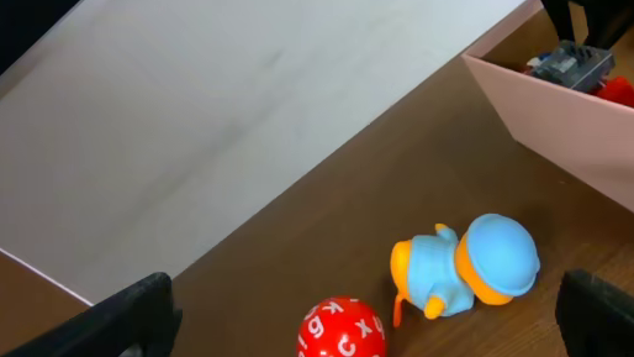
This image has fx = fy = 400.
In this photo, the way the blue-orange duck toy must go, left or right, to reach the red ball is left.
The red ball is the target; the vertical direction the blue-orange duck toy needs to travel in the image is down.
